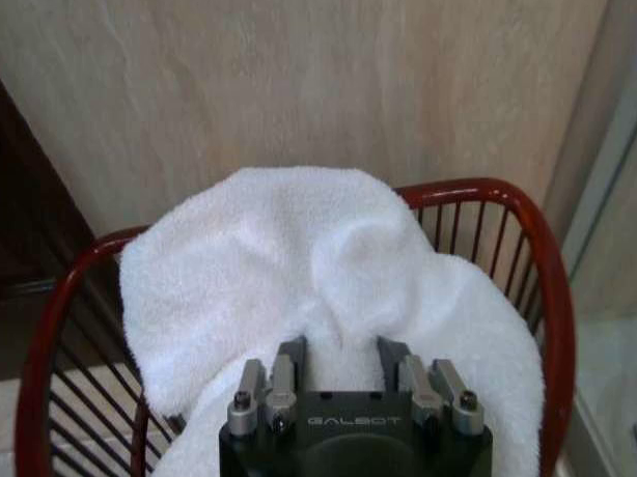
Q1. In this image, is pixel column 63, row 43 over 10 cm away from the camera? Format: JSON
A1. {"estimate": true}

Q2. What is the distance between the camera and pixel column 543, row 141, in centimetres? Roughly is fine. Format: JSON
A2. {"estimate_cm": 35}

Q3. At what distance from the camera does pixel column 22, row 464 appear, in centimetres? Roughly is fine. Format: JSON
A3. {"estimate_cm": 20}

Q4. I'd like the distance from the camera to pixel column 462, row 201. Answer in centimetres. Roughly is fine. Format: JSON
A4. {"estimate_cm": 33}

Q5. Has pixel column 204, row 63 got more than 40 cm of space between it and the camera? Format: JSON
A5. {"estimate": false}

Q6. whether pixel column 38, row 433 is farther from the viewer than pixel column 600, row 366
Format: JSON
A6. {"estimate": false}

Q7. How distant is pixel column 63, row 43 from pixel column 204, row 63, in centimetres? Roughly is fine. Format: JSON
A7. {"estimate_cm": 11}

